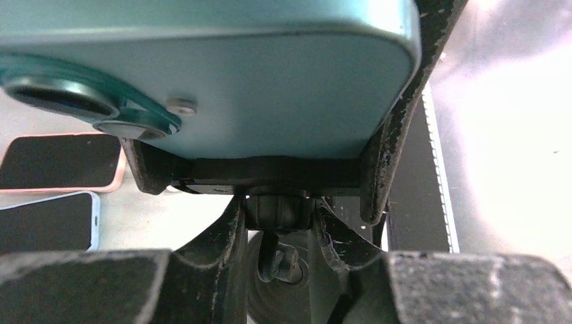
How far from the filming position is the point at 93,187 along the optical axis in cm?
33.0

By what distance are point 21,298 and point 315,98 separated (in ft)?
0.19

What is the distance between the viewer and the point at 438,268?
3.2cm

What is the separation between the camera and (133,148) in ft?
0.30

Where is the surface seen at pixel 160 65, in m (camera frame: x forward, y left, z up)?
(0.054, 0.024, 0.018)

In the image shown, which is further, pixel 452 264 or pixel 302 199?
pixel 302 199

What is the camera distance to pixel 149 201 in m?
0.33

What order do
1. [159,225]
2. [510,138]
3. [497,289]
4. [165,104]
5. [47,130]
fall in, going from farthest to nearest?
[47,130], [510,138], [159,225], [165,104], [497,289]

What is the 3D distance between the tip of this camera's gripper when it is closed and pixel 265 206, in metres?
0.03

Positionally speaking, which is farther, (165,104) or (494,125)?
(494,125)

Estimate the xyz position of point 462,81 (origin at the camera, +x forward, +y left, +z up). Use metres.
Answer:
(0.385, -0.233, 0.109)

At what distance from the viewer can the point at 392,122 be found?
7.4 centimetres

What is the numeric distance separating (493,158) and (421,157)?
0.282 ft

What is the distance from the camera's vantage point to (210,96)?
0.216 ft

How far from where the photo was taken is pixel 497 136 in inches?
13.77

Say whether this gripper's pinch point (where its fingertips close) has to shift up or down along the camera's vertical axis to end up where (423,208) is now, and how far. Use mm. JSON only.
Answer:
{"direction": "down", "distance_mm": 32}

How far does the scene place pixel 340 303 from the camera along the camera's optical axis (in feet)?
0.18

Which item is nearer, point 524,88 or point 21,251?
point 21,251

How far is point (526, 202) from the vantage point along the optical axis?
31.6 cm

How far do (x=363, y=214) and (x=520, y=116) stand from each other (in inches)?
15.12

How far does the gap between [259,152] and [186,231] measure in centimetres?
24.7

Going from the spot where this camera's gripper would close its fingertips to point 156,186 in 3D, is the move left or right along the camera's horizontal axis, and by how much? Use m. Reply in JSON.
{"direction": "left", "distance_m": 0.046}

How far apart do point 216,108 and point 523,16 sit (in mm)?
554

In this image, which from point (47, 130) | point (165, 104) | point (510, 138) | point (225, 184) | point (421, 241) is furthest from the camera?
point (47, 130)

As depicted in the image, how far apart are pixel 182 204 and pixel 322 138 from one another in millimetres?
279

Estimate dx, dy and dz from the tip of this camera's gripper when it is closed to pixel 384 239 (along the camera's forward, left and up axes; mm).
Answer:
(154, -103, -63)

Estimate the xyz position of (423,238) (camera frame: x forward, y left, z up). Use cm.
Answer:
(30.1, -14.2, -7.9)
